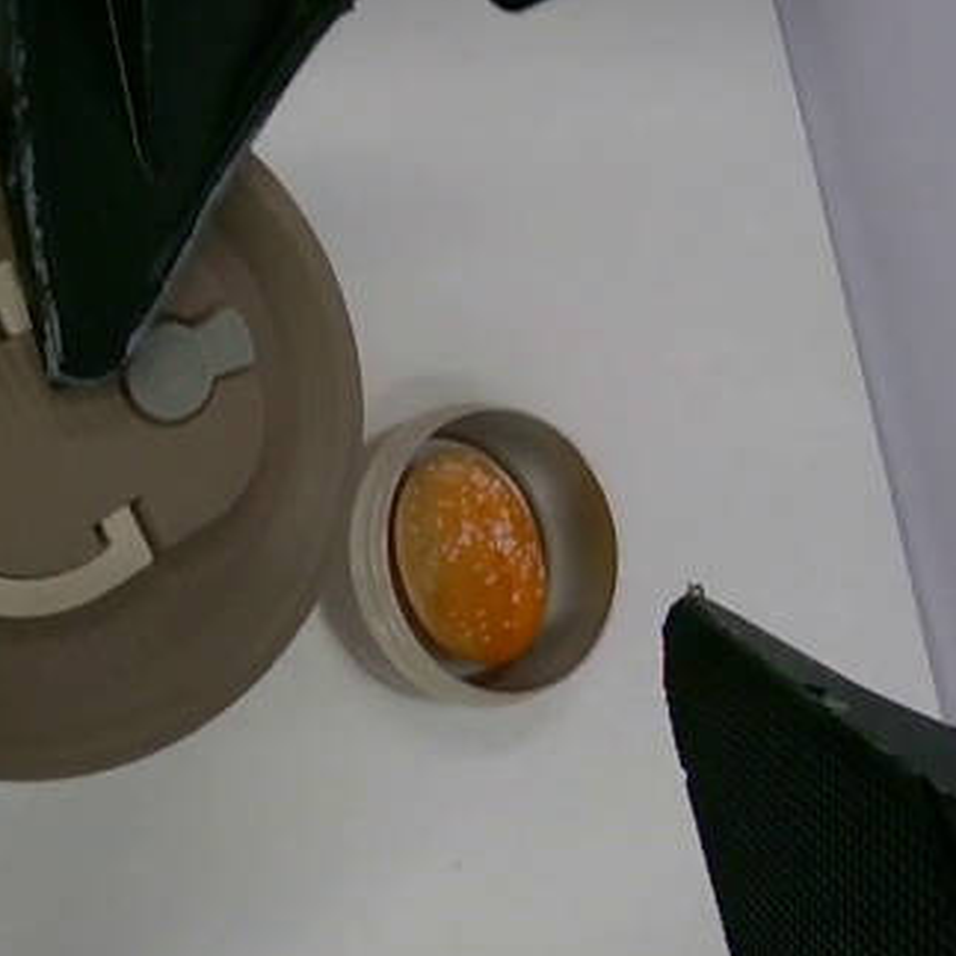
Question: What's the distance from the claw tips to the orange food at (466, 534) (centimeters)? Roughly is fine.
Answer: ~29 cm

